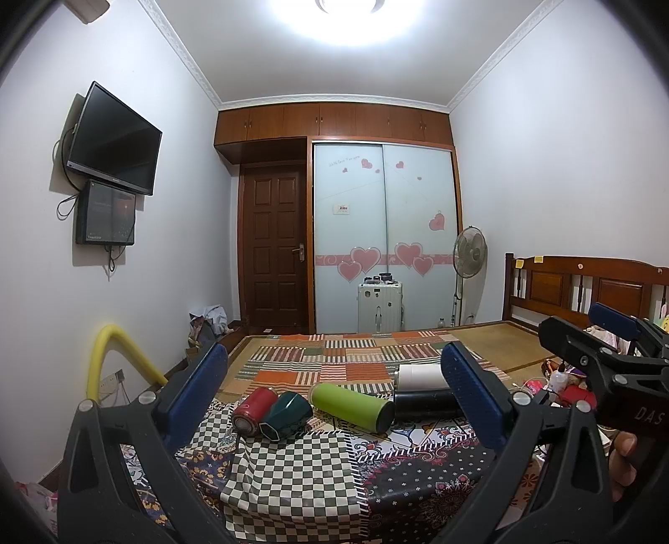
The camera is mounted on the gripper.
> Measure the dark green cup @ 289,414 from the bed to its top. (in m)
It stands 0.071 m high.
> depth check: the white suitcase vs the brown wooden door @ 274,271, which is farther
The brown wooden door.
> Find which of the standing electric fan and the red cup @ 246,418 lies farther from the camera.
The standing electric fan, it's more distant.
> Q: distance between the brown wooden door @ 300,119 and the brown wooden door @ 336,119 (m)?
I get 0.370 m.
